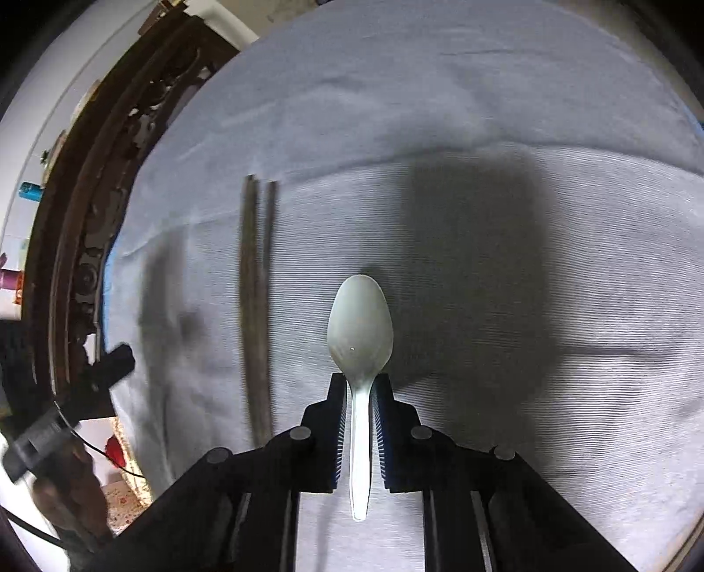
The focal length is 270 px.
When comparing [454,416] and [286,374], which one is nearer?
[454,416]

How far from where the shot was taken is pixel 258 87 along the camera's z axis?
0.198m

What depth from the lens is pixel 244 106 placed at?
20.1 centimetres

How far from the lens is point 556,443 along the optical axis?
0.086m

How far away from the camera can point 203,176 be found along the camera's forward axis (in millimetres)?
210

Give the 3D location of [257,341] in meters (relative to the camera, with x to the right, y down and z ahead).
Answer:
(-0.061, 0.019, 0.157)

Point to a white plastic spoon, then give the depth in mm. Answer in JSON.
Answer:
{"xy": [360, 334], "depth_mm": 116}

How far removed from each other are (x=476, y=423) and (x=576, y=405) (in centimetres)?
4.9

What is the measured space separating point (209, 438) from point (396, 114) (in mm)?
267

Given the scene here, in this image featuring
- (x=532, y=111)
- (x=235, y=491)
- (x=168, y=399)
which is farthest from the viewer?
(x=168, y=399)

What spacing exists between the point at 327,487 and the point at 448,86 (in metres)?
0.205

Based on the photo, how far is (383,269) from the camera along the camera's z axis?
12.8cm

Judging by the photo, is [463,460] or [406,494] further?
[406,494]

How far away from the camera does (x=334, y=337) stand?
121mm

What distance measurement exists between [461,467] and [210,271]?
202mm

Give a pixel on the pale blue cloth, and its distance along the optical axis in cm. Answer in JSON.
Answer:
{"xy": [440, 110], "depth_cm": 11.9}

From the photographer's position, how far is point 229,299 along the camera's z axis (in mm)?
172

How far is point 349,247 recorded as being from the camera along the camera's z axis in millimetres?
136

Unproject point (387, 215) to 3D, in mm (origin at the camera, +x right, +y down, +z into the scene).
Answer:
(15, -47, 129)
